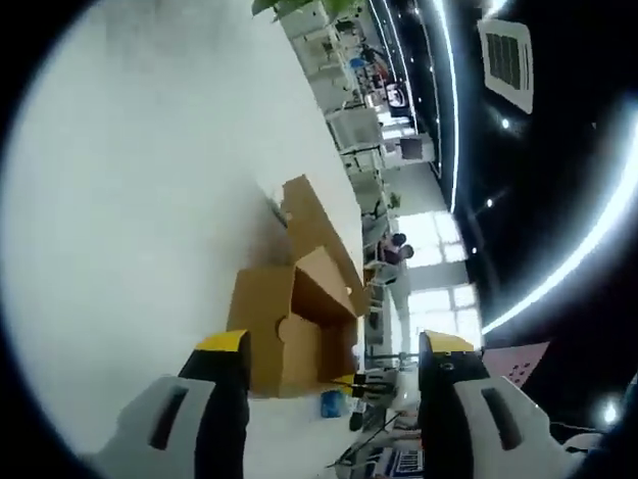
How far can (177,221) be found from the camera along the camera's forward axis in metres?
0.199

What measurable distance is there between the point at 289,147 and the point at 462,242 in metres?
5.457

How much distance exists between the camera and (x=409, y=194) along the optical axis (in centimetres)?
562.8

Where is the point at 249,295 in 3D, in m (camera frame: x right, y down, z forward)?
(-0.084, 0.067, 0.243)

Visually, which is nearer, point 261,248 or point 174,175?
point 174,175

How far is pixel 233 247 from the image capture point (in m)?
0.280

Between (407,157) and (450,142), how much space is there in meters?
2.074

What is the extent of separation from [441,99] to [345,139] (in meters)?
3.492

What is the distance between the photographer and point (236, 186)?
299mm

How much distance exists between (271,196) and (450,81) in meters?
4.692

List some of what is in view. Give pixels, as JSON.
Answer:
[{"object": "lid", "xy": [316, 225]}, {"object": "white table", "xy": [125, 217]}, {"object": "box", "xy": [288, 334]}]

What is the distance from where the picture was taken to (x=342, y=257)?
0.523 m

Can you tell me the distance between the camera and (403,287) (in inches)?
109.45

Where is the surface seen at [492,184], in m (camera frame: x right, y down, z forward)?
(3.047, -0.991, 2.806)

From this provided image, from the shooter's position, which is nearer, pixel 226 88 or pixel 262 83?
pixel 226 88

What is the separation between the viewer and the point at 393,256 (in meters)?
3.163

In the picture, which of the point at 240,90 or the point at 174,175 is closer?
the point at 174,175

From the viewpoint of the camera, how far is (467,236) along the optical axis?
425.5 cm
